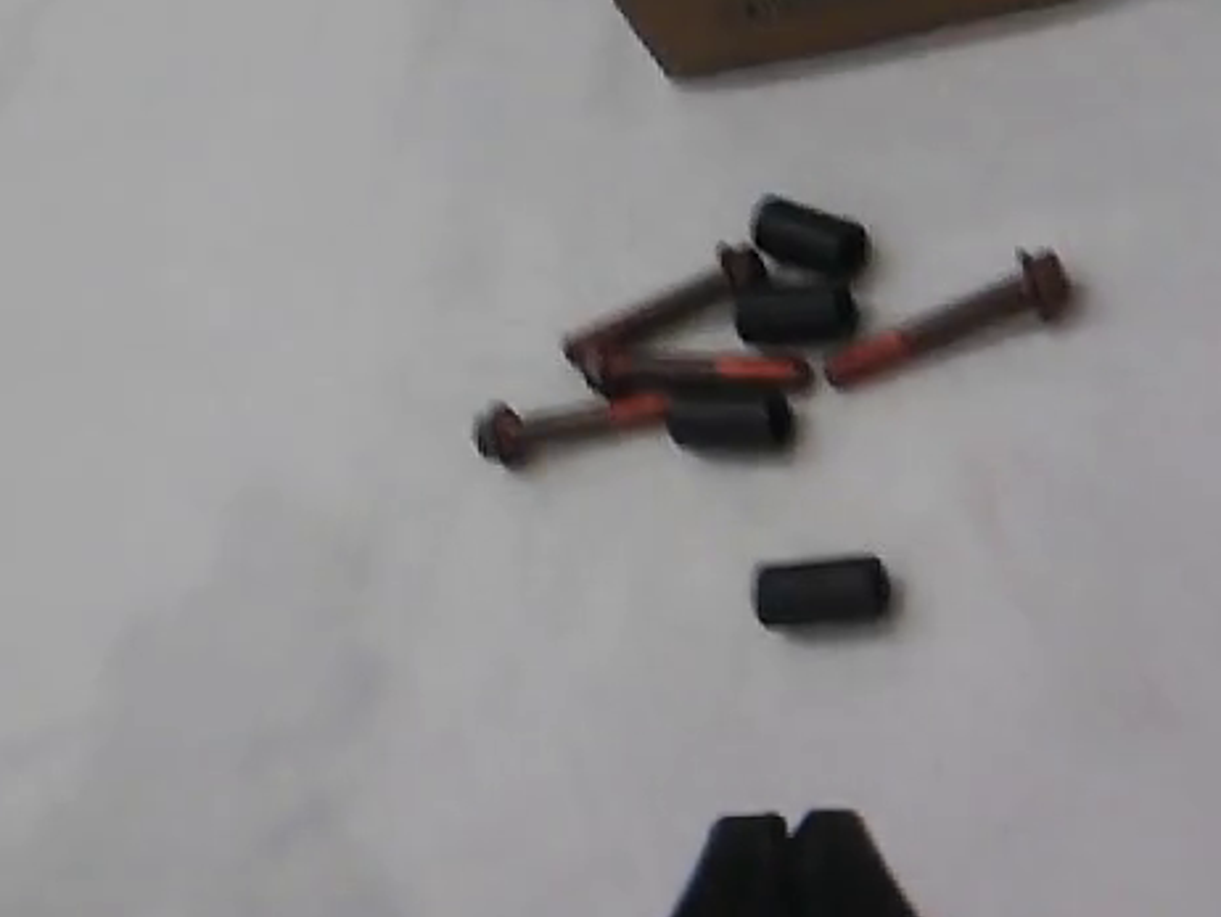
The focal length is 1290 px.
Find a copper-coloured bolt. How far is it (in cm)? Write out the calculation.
Location: (738, 270)
Endpoints: (566, 348), (759, 256)
Apparent size = sqrt((759 - 566)^2 + (348 - 256)^2) = 214 px
Physical size: about 6.8 cm
Depth = focal length * physical size / apparent size = 1290 * 6.8 / 214 = 41.0 cm
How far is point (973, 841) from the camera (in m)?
0.304
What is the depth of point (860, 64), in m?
0.409
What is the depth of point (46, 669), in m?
0.470
